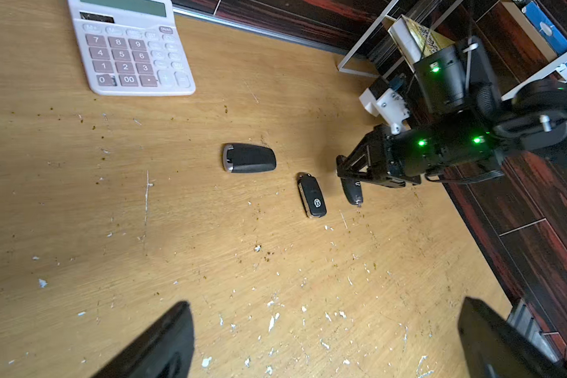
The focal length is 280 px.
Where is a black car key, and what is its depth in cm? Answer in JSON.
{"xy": [312, 197], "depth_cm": 42.6}
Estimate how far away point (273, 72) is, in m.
0.547
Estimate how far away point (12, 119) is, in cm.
26.9
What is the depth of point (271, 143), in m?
0.454
